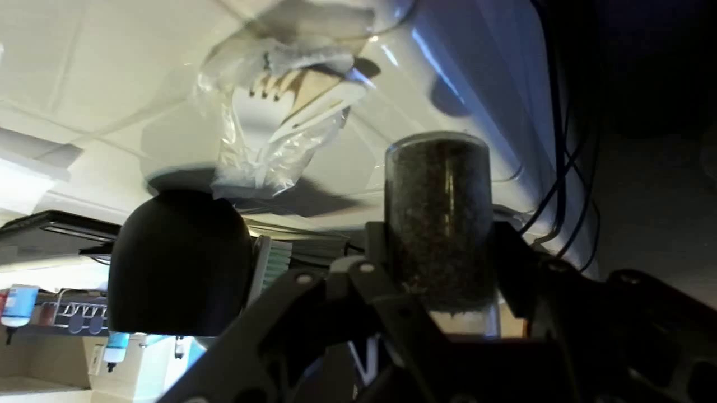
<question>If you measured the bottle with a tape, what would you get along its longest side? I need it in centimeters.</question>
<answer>6.3 cm.</answer>
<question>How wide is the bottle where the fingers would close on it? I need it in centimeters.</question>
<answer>3.9 cm.</answer>
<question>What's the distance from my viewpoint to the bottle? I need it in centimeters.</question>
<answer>14.5 cm.</answer>
